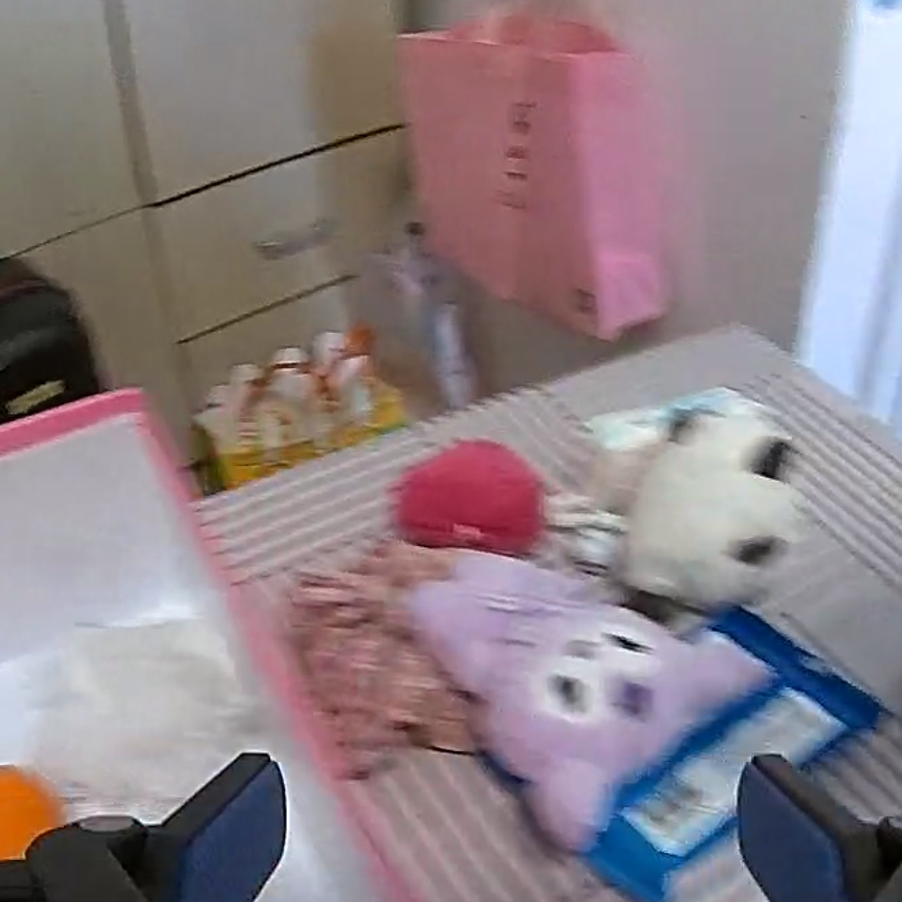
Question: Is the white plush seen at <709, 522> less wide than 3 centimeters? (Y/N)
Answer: N.

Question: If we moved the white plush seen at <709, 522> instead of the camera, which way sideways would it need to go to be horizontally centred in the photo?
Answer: left

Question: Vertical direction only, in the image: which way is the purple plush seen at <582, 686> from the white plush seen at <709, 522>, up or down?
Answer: down

